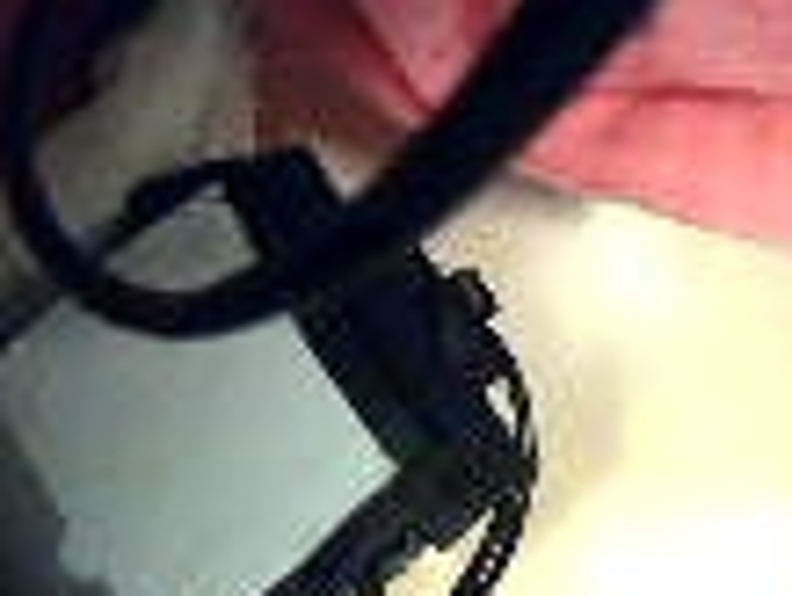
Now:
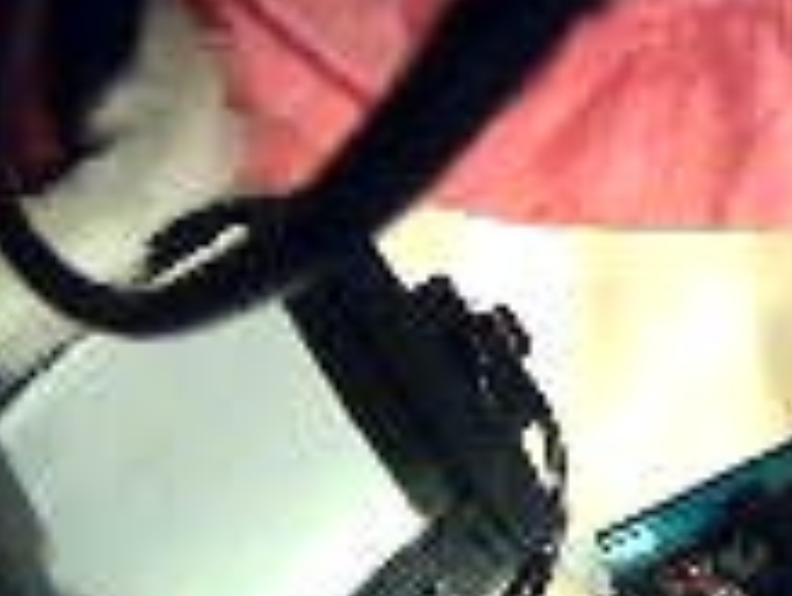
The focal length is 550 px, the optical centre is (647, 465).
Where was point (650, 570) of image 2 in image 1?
out of view
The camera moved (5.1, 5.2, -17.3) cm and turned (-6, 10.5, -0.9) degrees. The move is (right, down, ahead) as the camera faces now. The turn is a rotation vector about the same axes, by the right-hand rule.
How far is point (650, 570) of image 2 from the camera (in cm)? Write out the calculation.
In image 1: out of view, so can't triangulate
Depth by eye ≈ 54.8 cm
